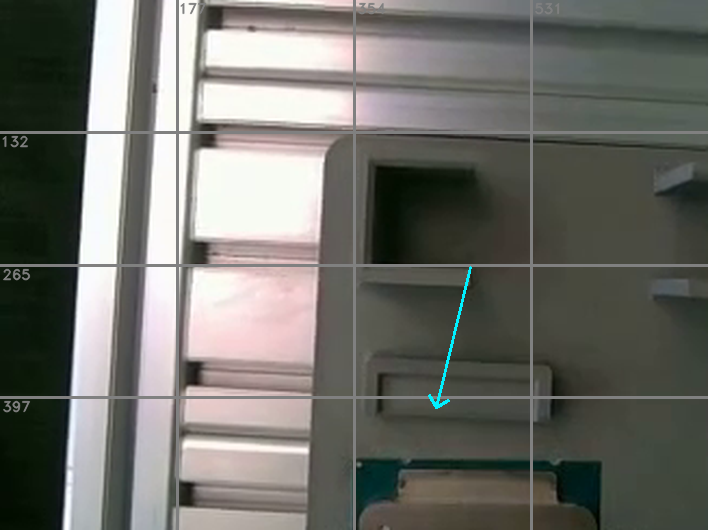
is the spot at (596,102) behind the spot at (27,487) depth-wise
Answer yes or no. no
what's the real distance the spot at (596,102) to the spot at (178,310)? around 15.5cm
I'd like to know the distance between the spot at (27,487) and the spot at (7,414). around 10.0cm
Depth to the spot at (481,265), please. around 27.6cm
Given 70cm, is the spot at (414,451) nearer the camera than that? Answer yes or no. yes
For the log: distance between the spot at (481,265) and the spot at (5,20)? around 110.3cm
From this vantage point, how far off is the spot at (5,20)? around 119.4cm
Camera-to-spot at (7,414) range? around 117.3cm
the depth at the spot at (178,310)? around 29.2cm
